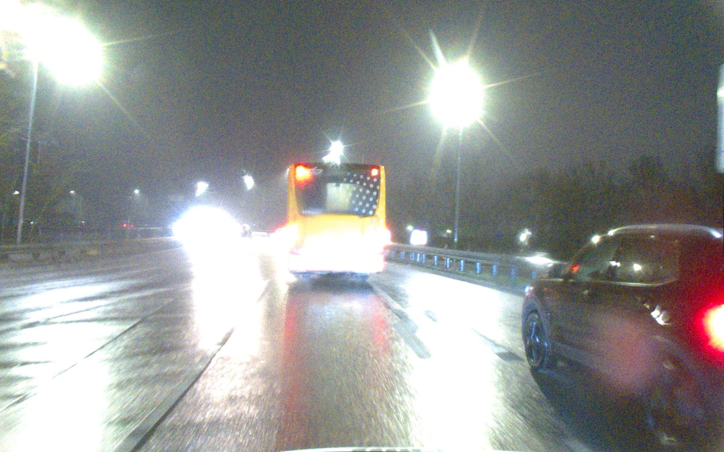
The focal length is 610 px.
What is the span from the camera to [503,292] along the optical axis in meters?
15.3

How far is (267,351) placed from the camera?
289 inches

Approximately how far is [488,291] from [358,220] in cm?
378

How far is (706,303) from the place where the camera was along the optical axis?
156 inches

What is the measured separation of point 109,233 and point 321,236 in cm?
2671

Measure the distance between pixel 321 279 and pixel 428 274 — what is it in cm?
711

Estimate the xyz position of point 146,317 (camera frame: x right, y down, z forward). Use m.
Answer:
(-3.64, 1.50, 10.02)

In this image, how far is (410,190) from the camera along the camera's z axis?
52739 mm

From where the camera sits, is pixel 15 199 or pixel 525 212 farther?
pixel 525 212

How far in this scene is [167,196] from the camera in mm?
43333

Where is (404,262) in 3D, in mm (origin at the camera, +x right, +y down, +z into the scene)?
(1549, 1605, 25600)

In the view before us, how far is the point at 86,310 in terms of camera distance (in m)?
10.7

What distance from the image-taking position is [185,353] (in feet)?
23.6

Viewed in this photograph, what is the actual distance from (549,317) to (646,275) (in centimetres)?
187

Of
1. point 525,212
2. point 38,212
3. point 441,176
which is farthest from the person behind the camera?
point 441,176

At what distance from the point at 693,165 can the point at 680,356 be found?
6.35 m

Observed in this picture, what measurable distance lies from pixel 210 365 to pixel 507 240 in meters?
36.0

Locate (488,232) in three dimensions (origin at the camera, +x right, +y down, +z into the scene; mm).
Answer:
(8304, 670, 41980)

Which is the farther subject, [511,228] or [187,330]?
[511,228]

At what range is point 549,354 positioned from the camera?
21.1 ft

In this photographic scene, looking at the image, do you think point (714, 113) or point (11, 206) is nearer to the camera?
point (714, 113)

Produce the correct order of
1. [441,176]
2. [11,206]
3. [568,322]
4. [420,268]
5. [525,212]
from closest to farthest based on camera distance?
[568,322], [420,268], [11,206], [525,212], [441,176]

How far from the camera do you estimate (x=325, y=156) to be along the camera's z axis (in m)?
14.9
